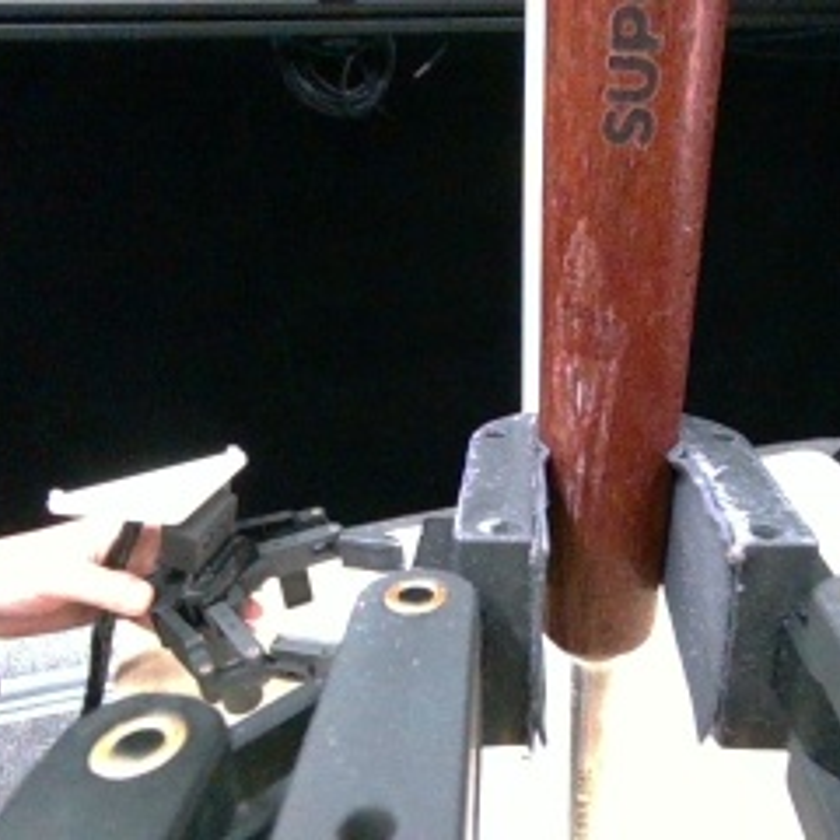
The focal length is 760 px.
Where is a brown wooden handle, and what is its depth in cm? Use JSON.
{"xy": [635, 47], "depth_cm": 7.1}
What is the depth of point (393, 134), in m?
0.97
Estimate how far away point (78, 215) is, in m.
0.90
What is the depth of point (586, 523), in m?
0.09
